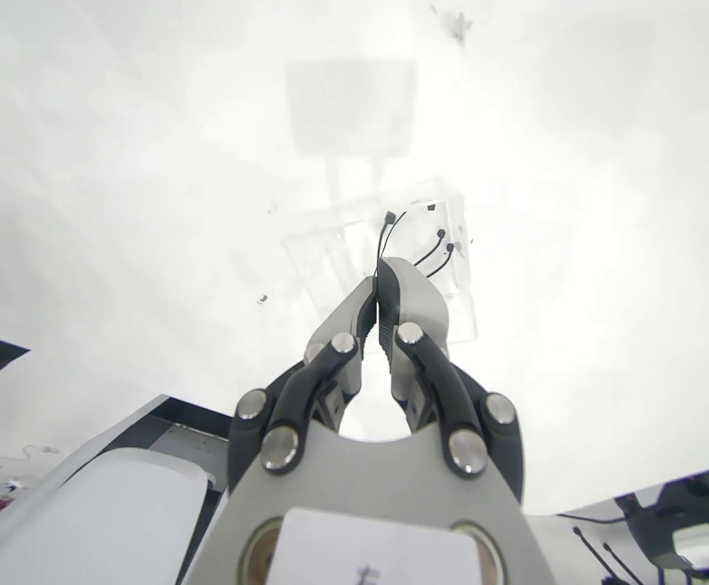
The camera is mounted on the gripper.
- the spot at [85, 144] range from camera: 14.9 cm
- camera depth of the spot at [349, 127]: 13.5 cm
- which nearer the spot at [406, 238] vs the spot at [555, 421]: The spot at [406, 238]
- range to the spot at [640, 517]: 133.3 cm
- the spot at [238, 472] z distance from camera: 5.7 cm
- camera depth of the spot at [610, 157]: 13.2 cm
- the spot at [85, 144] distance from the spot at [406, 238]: 20.4 cm
